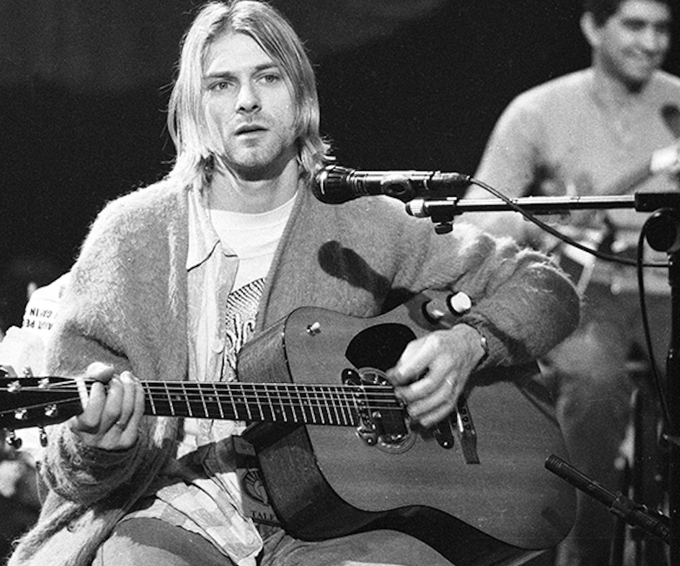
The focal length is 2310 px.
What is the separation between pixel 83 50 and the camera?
19.3 feet

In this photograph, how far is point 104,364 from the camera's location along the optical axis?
4173 millimetres

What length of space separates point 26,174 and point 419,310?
1.20m

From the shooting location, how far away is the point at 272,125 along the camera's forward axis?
5.08m

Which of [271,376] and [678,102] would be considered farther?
[678,102]

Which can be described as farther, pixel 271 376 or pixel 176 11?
pixel 176 11

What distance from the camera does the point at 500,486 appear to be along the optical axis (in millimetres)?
4975

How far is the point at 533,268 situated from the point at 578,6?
5.52ft

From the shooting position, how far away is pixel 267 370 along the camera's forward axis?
464 cm

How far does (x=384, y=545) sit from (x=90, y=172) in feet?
5.38

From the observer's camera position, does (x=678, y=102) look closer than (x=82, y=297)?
No

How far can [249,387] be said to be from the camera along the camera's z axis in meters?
4.45

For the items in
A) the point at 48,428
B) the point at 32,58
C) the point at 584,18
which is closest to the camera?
the point at 48,428

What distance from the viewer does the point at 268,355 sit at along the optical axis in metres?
4.65

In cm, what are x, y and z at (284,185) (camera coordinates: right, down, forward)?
(-13, -22, 525)

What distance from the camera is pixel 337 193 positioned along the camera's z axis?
14.2 feet

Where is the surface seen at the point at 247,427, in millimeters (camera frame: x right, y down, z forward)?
(-188, 295, 4713)

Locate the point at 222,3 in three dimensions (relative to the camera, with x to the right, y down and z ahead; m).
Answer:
(-0.30, -0.71, 5.82)

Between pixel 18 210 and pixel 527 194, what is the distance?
175cm

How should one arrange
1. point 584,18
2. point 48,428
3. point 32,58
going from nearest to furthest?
point 48,428, point 32,58, point 584,18

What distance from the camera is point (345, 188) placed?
430cm

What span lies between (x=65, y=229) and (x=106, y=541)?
4.74 feet

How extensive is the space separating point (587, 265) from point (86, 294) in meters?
2.51
